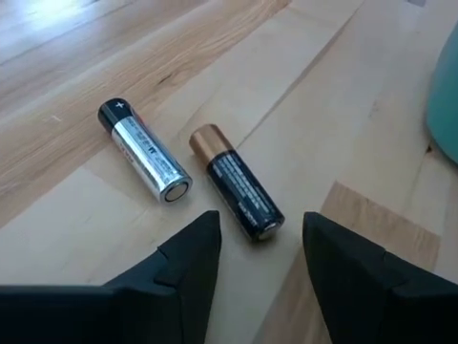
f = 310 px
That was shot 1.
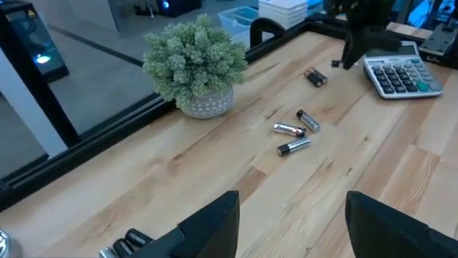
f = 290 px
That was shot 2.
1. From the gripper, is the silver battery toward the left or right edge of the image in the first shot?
left
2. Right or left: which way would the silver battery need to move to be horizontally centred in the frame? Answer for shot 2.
left
